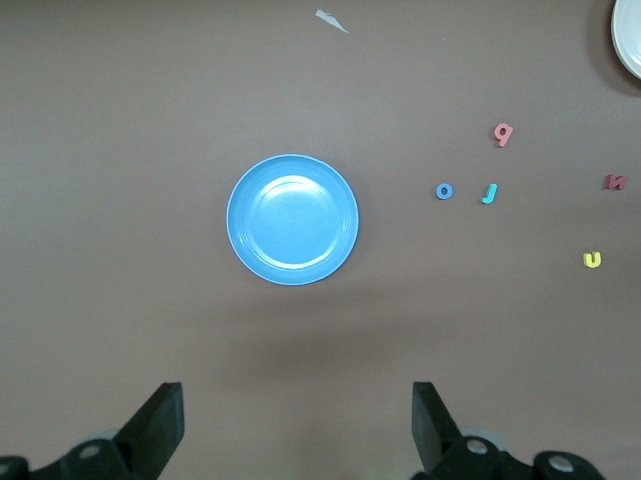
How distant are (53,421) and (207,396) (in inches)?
10.20

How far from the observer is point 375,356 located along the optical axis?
631 millimetres

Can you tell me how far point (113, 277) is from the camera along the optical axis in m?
0.610

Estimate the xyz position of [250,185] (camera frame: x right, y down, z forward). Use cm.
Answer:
(-11.0, -8.9, 58.6)

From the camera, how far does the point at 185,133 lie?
0.587 metres

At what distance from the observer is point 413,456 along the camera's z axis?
0.650 meters

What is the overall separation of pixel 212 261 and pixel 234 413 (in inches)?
10.08

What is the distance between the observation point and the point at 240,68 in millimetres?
577

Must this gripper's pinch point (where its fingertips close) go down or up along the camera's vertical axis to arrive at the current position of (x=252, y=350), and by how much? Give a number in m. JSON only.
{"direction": "down", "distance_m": 0.110}

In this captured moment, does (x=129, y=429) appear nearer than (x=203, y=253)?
Yes

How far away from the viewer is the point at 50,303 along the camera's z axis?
61.3 centimetres

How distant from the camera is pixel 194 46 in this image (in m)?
0.573

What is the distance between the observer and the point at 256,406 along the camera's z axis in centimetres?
63.7

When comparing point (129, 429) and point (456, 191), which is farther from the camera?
point (456, 191)

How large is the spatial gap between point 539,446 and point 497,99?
0.578 m

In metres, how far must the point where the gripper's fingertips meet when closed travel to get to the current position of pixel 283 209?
0.452

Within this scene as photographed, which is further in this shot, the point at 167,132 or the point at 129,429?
the point at 167,132

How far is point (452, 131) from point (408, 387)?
1.365ft

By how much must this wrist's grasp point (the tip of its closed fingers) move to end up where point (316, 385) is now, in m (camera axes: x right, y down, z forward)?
(-0.001, 0.169, 0.470)

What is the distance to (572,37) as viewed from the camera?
0.580m

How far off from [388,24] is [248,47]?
210mm

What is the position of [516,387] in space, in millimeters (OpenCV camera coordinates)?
(321, 239, 641)

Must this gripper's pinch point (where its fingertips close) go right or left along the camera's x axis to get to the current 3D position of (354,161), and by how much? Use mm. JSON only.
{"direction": "right", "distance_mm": 57}

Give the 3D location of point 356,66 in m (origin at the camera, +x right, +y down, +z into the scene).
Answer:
(0.049, -0.267, 0.580)

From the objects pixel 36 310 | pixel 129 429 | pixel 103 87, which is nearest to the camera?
pixel 129 429

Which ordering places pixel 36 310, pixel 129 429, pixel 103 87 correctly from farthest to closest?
pixel 36 310, pixel 103 87, pixel 129 429

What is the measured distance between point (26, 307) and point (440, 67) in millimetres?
747
